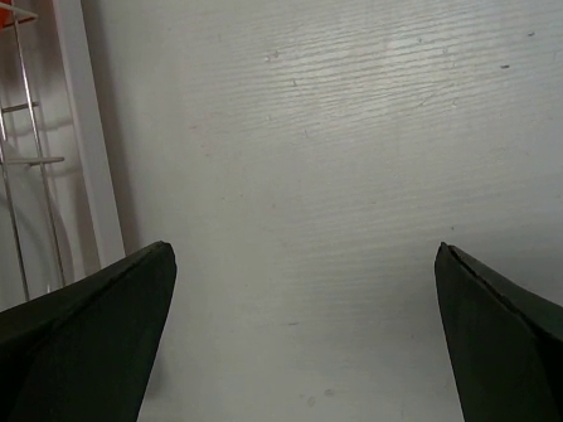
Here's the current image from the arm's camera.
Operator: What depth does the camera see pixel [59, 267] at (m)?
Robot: 0.321 m
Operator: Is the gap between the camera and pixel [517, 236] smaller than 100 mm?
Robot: No
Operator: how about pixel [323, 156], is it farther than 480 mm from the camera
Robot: No
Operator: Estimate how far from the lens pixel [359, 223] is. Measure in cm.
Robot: 31.1 cm
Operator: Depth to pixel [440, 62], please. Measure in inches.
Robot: 11.0 in
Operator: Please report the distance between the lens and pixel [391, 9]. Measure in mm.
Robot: 286 mm
